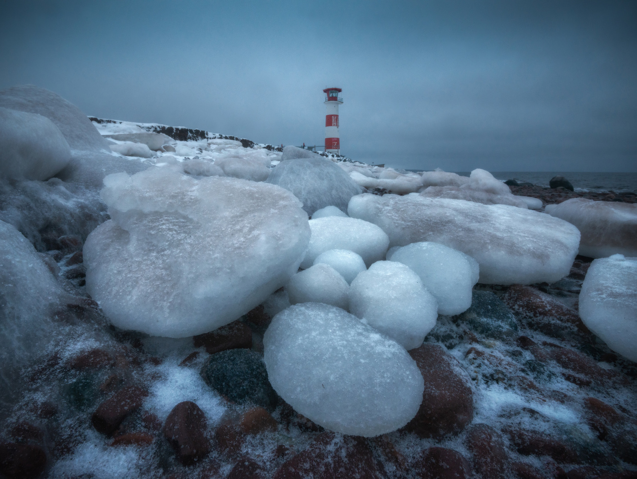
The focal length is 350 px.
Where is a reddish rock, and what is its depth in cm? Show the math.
Pixel: (441, 394)
Endpoints: (437, 345), (444, 435)
Size in pixels = sqrt((444 - 437)^2 + (435 - 345)^2) = 90 px
Actual size: about 24.5 cm
Distance = focal length * actual size / size in pixels = 350 * 24.5 / 90 = 95.3 cm
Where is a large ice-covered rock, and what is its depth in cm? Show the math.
Pixel: (477, 234)
Endpoints: (350, 203), (573, 257)
Size in pixels = sqrt((573 - 350)^2 + (257 - 203)^2) = 229 px
Actual size: about 107.6 cm
Distance = focal length * actual size / size in pixels = 350 * 107.6 / 229 = 164.5 cm
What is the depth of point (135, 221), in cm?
125.9
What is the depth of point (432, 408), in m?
0.926
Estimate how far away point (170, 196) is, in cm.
128.9
